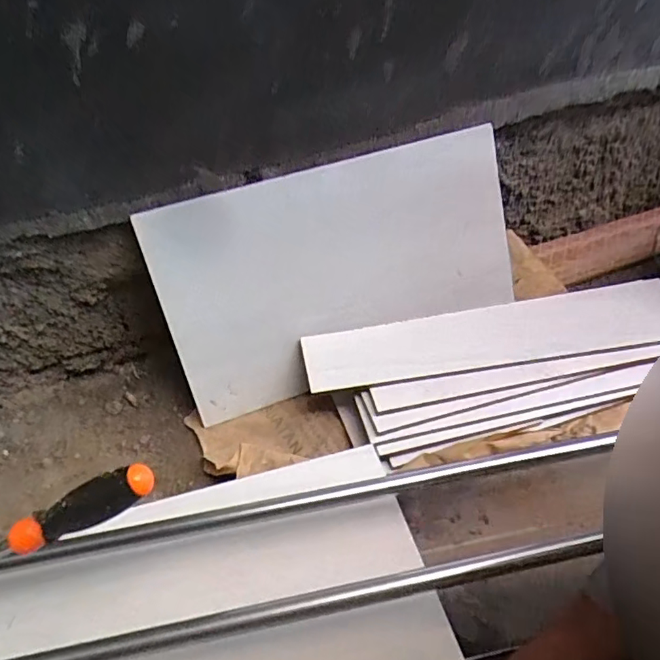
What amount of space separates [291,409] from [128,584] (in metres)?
0.29

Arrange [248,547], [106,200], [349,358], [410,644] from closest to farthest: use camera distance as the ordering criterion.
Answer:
[410,644] → [248,547] → [106,200] → [349,358]

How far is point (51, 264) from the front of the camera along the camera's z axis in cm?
65.4

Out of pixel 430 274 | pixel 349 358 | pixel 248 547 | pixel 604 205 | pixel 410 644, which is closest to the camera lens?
pixel 410 644

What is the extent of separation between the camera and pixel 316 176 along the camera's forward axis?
0.68 meters

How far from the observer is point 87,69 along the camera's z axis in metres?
0.52

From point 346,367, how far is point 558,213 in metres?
0.58

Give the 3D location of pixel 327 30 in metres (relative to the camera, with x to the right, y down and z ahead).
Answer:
(-0.003, -0.368, 0.642)

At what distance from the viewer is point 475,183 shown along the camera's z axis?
747 mm

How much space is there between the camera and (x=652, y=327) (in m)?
0.75

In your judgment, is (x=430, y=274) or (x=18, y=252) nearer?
(x=18, y=252)

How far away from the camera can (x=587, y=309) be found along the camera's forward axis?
77.6cm

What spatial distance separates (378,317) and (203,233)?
277mm

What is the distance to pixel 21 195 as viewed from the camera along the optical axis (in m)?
0.57

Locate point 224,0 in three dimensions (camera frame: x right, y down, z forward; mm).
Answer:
(-118, -367, 583)

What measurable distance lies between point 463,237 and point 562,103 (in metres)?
0.27

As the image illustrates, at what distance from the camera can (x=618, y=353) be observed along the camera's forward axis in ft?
2.38

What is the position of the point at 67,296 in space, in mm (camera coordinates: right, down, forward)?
(-350, -44, 696)

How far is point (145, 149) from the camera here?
1.927 feet

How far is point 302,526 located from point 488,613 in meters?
0.20

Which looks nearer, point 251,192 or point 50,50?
point 50,50

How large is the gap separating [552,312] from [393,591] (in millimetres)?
485
